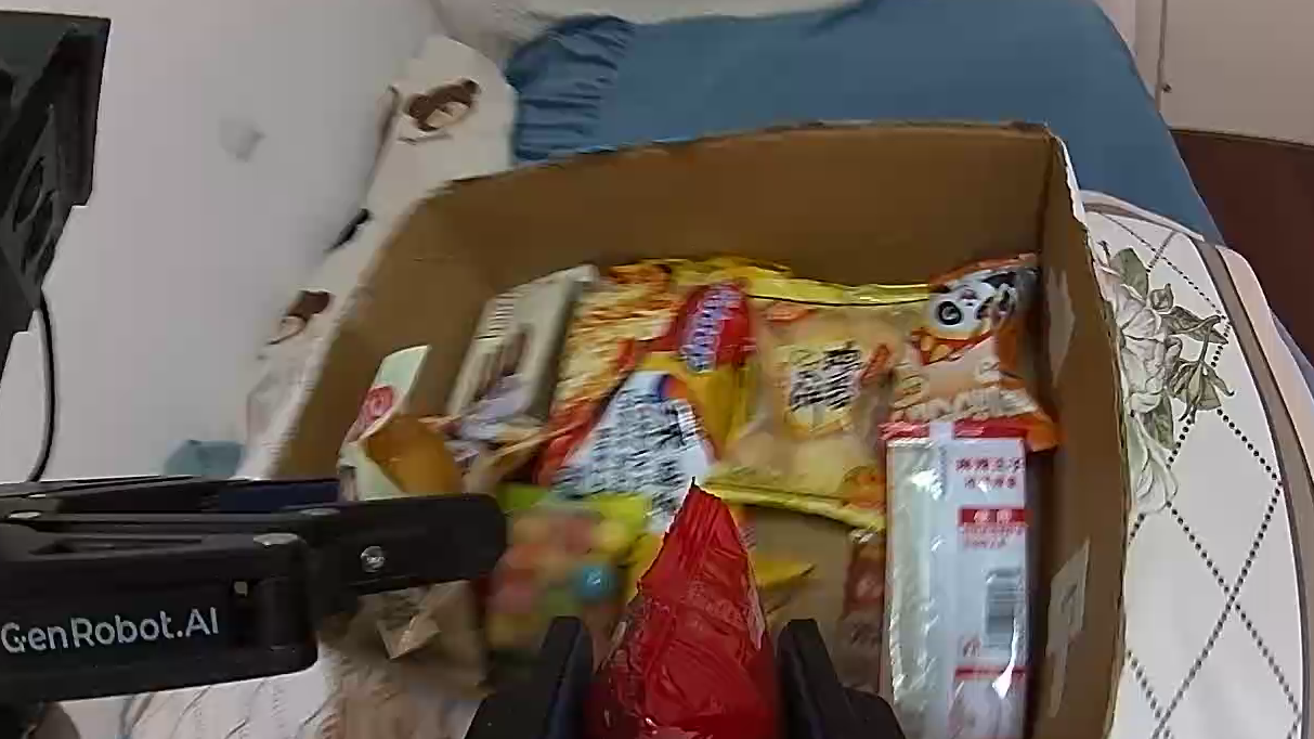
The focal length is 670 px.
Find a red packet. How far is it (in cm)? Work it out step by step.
Location: (688, 684)
Endpoints: (597, 684), (773, 654)
Size in pixels = sqrt((773 - 597)**2 + (684 - 654)**2) = 179 px
Actual size ~ 2.8 cm
Distance = focal length * actual size / size in pixels = 670 * 2.8 / 179 = 10.5 cm
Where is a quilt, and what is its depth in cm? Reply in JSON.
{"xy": [1219, 597], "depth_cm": 21.0}
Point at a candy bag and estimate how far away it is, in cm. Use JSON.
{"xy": [553, 570], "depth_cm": 29.5}
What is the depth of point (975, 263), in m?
0.30
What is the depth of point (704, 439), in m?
0.30
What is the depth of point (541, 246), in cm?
36.6
